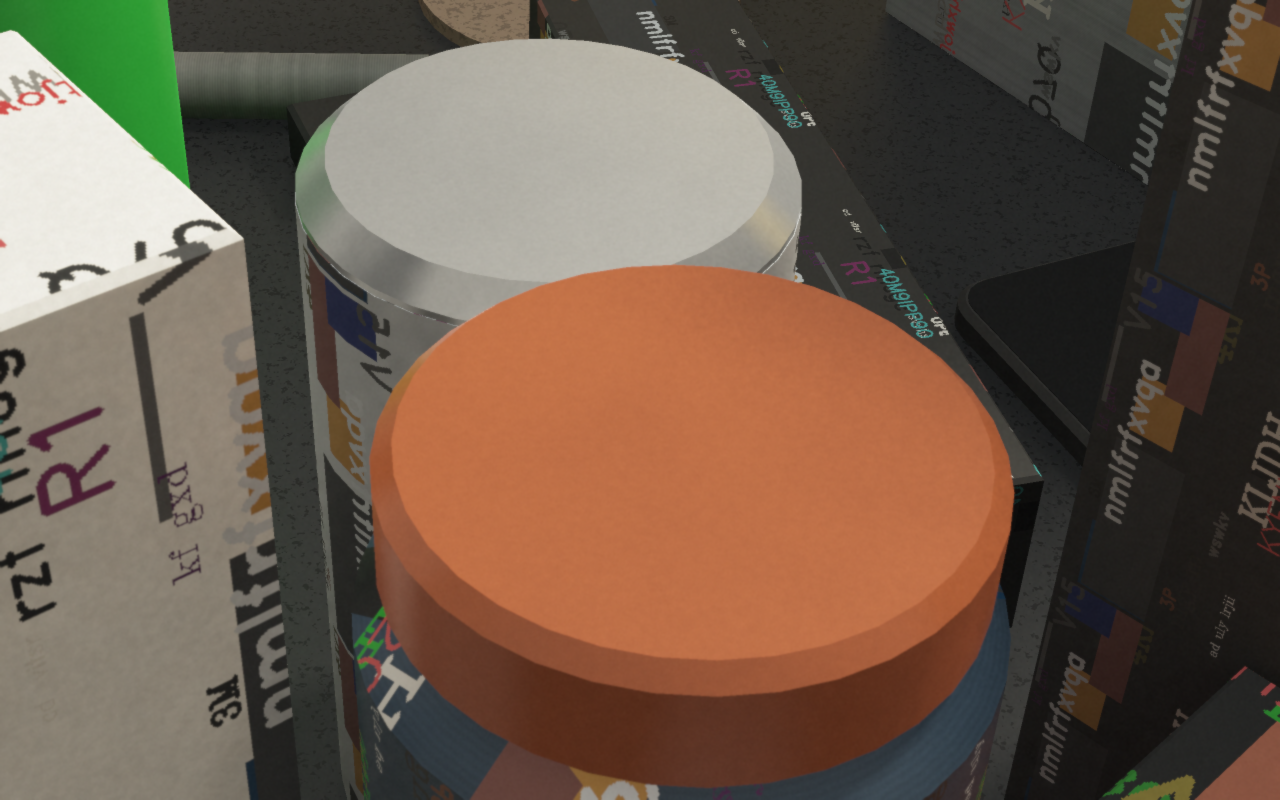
Question: For this image, is the jar at (681, 553) less than 0.4 metres away from the camera? Reply YES or NO.
Answer: YES

Question: Is the point at (1033, 8) or the point at (1111, 751) the nearer one?
Answer: the point at (1111, 751)

Question: Less than 0.081 metres between the lens and the point at (661, 689)? Reply YES or NO.
Answer: NO

Question: What's the range from the camera to the point at (383, 323)? No need to be exact.
Answer: 0.25 metres

Question: How far back from the lens is the point at (807, 244)? No need to be exact.
Answer: 0.40 metres

Question: The point at (1234, 603) is how far from the camera? No need to be exact.
Answer: 0.26 metres

Question: What's the depth of the point at (795, 378) in this frame? No need to be exact.
Answer: 0.19 metres

Question: Tell me how far it is between the jar at (681, 553) and the point at (1033, 8). No need to be exact.
Answer: 0.36 metres

